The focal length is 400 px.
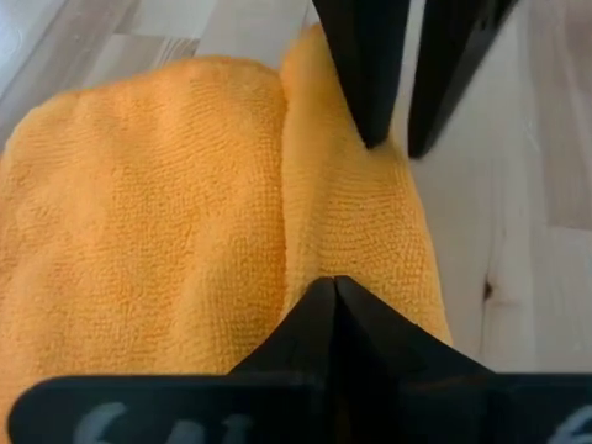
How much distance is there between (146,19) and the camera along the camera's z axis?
0.593 feet

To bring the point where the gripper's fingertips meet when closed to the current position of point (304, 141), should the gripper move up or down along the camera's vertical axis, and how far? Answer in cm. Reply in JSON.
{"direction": "up", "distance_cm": 4.6}

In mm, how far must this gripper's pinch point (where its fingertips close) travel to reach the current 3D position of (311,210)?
25

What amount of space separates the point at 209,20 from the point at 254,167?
0.290ft

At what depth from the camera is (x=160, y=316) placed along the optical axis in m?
0.118

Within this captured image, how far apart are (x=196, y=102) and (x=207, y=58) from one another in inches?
0.81

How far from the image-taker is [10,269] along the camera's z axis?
5.04 inches

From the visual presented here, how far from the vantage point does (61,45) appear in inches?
6.87

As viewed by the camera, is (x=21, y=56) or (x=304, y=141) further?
(x=21, y=56)

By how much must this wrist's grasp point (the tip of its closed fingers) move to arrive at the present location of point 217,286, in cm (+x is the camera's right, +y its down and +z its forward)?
(-3.2, -0.1, 0.7)

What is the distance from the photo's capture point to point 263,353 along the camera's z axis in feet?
0.212

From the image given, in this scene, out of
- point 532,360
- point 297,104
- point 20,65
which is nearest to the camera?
point 532,360

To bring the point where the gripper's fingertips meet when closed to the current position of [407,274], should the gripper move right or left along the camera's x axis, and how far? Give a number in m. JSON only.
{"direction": "right", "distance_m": 0.021}

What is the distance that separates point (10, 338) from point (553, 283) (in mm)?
160

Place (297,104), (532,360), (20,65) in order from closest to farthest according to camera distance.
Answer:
1. (532,360)
2. (297,104)
3. (20,65)

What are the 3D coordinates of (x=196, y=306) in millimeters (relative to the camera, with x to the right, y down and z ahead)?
(-29, 24, 115)

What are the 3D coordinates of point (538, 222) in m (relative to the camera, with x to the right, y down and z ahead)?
(0.074, 0.000, 0.122)

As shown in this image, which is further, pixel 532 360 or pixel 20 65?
pixel 20 65

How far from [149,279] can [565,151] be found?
14.1 cm

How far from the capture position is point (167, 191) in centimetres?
13.5

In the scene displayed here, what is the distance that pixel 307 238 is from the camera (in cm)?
11.3

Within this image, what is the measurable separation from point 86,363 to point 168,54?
0.127 meters

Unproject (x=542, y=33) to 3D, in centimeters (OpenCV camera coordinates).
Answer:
(9.5, -7.3, 15.4)

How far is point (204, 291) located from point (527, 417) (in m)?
0.094

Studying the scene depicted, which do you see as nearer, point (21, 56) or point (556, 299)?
point (556, 299)

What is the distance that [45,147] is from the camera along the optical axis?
144 millimetres

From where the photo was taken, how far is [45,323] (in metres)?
0.118
